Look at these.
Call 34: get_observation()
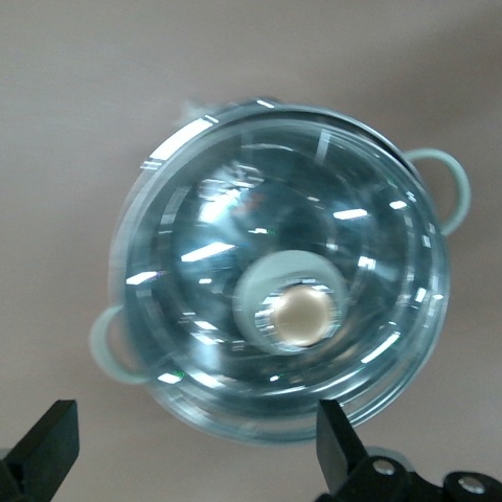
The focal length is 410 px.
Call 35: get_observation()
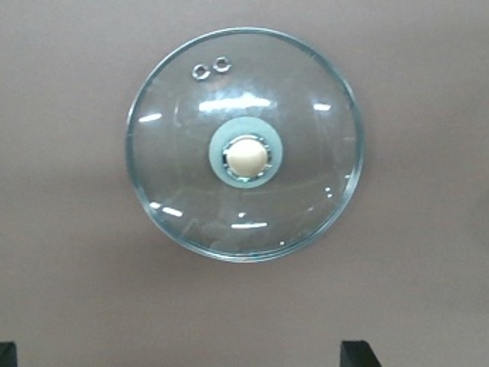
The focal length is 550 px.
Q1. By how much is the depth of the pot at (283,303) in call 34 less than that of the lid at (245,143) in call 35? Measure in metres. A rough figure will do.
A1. 0.28 m

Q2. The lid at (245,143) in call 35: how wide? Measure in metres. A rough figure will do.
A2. 0.24 m

